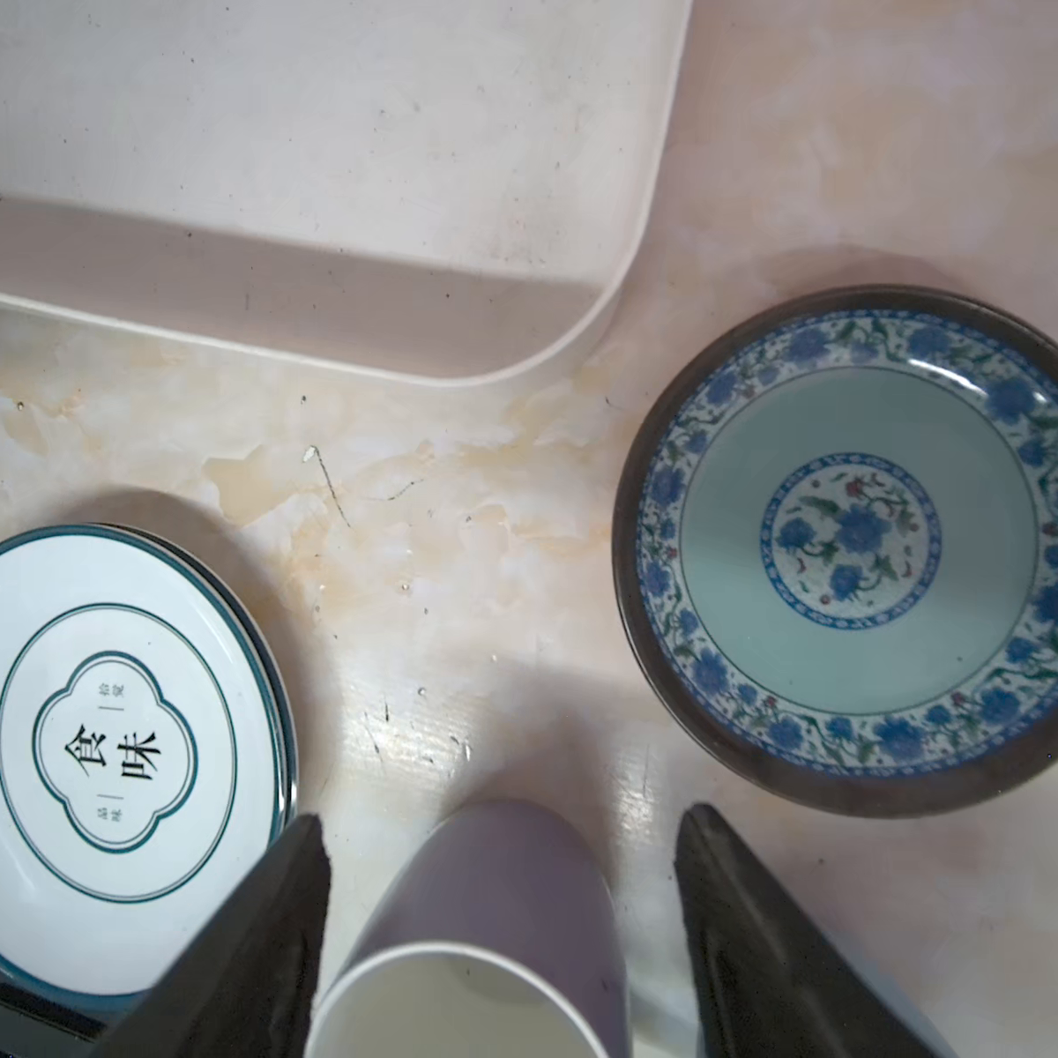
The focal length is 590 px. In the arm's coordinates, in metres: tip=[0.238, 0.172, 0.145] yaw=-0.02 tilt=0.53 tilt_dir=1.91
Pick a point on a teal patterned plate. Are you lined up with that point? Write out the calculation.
Teal patterned plate: pixel (887, 531)
Where the gripper would land: (567, 656)
Gap right in the picture ≈ 0.105 m
Gap up in the picture ≈ 0.045 m
Picture right, in the arm's axes = (cos(yaw), sin(yaw)) = (cos(-0.02), sin(-0.02)) = (1.000, -0.020)
Picture up, in the arm's axes = (-sin(yaw), cos(yaw)) = (0.020, 1.000)
Move = gap right · picture right + gap up · picture up = 0.105 · (1.000, -0.020) + 0.045 · (0.020, 1.000) = (0.106, 0.043) m
Target = tip + move = (0.238, 0.172) + (0.106, 0.043) = (0.344, 0.215) m
Length of the move = √(0.106² + 0.043²) = 0.114 m
Lined up (within 0.02 m)? 0.114 ≥ 0.02, so no
